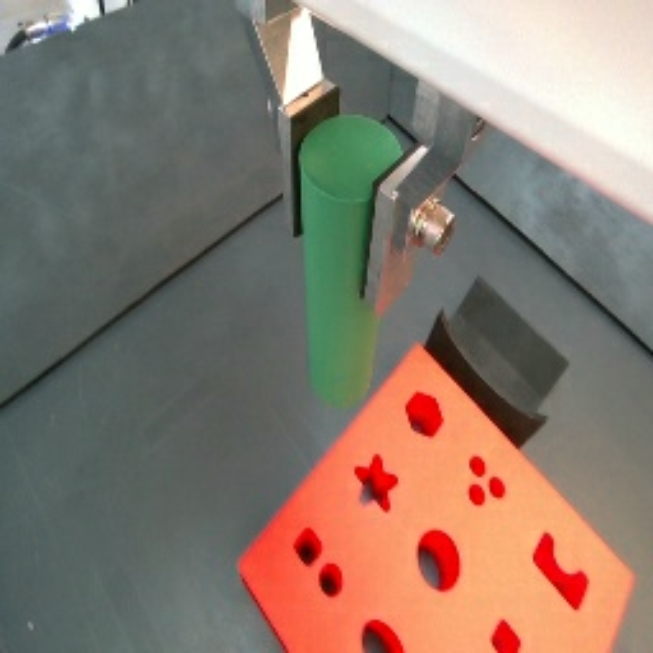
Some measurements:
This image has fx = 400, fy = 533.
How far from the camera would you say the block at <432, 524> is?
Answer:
12.8 inches
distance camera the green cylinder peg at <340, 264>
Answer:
5.7 inches
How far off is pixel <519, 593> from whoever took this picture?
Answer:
12.1 inches
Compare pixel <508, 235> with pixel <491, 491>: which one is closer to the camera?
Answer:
pixel <491, 491>
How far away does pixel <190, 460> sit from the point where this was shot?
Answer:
14.9 inches
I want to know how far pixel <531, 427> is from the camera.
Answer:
14.1 inches
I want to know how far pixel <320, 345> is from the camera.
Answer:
7.2 inches
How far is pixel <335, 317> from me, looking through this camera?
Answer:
6.5 inches
